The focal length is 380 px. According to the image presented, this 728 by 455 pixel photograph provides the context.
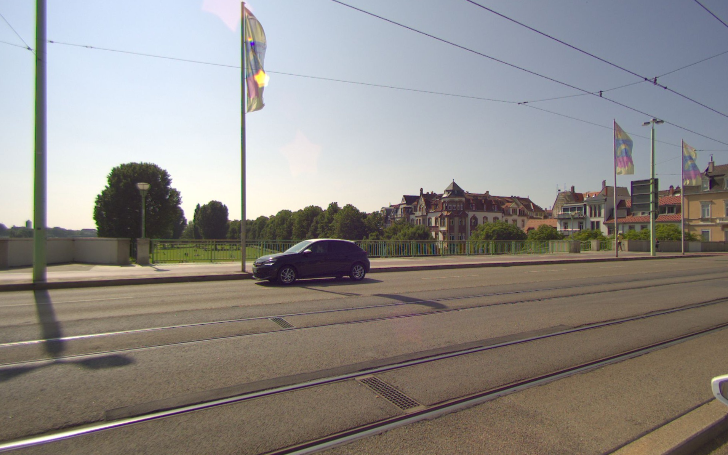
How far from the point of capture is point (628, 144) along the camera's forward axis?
90.0 ft

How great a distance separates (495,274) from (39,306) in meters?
13.1

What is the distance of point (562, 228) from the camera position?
7666 cm

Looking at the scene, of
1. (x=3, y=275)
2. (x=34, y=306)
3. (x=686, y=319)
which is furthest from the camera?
(x=3, y=275)

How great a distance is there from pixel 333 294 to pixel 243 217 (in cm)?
759

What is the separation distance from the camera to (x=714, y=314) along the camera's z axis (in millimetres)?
6589

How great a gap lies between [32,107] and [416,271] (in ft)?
44.9

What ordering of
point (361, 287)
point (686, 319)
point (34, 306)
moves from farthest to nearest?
point (361, 287) → point (34, 306) → point (686, 319)

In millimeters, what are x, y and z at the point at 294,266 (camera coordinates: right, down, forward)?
(-2189, 1193, 11828)

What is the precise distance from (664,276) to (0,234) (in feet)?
78.4

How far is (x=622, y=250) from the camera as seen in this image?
3195 centimetres

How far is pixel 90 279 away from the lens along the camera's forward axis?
11.5 meters

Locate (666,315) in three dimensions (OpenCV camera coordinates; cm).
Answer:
(529, 148, 651)

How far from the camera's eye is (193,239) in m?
17.8

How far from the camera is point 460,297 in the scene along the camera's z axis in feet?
26.5

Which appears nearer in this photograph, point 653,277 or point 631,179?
point 653,277

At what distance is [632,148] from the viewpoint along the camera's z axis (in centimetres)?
2744

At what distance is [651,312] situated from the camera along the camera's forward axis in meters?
6.78

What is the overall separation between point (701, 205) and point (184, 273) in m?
71.9

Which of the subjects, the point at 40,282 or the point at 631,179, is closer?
the point at 40,282

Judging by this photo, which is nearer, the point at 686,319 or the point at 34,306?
the point at 686,319

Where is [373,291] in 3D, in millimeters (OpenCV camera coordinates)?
(222, 1435, 8770)

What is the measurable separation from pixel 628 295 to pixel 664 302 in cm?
75
